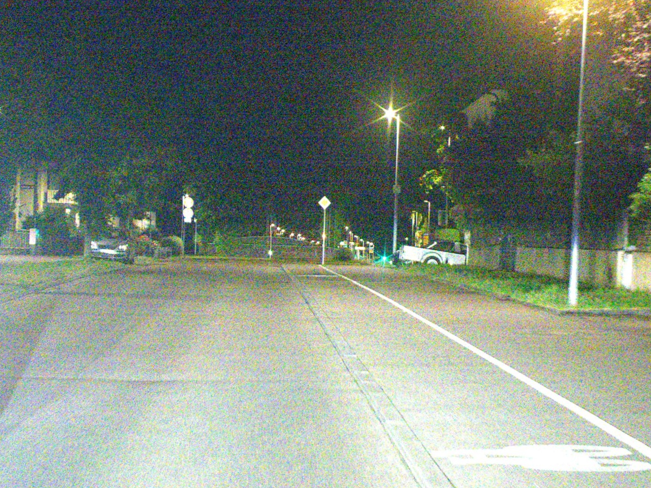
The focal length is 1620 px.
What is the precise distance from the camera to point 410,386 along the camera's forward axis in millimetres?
14770

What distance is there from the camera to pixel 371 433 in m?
11.8

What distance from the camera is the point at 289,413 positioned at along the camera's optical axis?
13.0m

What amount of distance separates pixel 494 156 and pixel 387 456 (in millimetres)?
41825

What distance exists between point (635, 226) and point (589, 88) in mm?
20896

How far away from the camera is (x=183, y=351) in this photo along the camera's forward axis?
62.0 ft

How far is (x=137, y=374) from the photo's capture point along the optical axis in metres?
16.2

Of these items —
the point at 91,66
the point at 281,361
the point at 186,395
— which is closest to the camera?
the point at 186,395

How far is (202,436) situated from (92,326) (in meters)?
11.9

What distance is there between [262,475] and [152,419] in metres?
2.85

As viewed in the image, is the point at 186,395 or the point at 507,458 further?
the point at 186,395

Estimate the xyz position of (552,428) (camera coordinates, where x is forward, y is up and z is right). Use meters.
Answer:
(11.85, -1.34, 1.65)

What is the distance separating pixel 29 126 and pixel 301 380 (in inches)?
744

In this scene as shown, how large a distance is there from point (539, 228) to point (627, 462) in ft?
116

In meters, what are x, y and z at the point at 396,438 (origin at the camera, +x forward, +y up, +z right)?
(11.64, -1.38, 0.51)

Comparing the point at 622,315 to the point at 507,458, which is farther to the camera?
the point at 622,315

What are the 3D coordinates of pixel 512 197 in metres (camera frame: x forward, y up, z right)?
(46.16, 1.33, 5.31)

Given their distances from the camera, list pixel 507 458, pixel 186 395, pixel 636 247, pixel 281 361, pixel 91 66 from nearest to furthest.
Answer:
pixel 507 458 < pixel 186 395 < pixel 281 361 < pixel 636 247 < pixel 91 66

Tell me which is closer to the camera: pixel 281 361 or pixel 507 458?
pixel 507 458

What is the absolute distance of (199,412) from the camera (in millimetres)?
12940

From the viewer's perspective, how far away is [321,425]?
12265 mm

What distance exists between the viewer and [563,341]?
20752mm

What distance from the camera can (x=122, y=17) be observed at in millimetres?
54884
